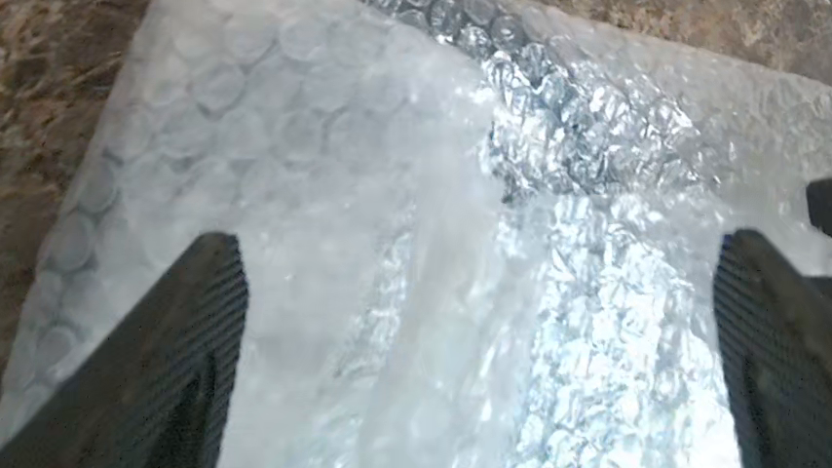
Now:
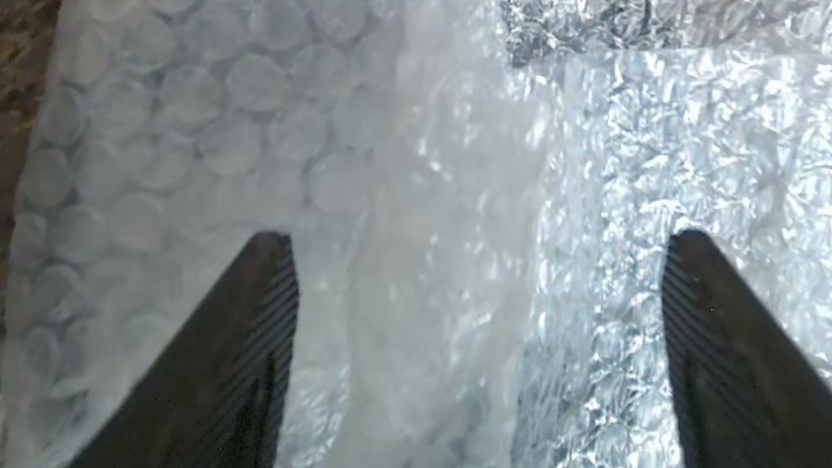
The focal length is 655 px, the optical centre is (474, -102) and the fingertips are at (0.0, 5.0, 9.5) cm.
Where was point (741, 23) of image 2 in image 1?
[677, 181]
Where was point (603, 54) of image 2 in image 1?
[563, 196]
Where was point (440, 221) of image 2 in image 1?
[408, 335]
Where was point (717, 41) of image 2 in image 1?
[656, 194]
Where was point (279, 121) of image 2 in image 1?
[280, 223]
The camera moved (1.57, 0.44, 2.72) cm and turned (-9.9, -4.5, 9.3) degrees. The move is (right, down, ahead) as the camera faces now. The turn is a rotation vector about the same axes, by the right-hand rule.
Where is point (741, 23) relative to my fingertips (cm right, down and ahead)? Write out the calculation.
In image 1: (677, 181)
Lens distortion: small, but non-square pixels can throw off triangulation
Depth ≈ 15.2 cm
Right of the camera ≈ 6.2 cm
Down from the camera ≈ 2.7 cm
From the fingertips = (right, down, depth) − fingertips = (6.2, 2.7, 15.2) − (0.0, 5.0, 9.5) = (6.2, -2.3, 5.7) cm
Between the fingers? no
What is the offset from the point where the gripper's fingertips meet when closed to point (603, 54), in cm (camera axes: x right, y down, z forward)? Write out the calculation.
In image 1: (563, 196)
Lens distortion: small
Corrected for the turn = (563, 196) rotated by (9.9, 4.5, -9.3) degrees = (646, 51)
Parallax in x = 646 − 603 = 43 px
Pixels from centre = 646 − 474 = 172 px
Depth = (focal length × move right − pixels from centre × move ahead) / parallax = (655 × 1.57 − 172 × 2.72) / 43 = (1028.35 − 467.84) / 43 = 560.51 / 43 = 13.0 cm
Right of the camera ≈ 2.6 cm
Down from the camera ≈ 2.9 cm
From the fingertips = (right, down, depth) − fingertips = (2.6, 2.9, 13.0) − (0.0, 5.0, 9.5) = (2.6, -2.1, 3.5) cm
Between the fingers? no
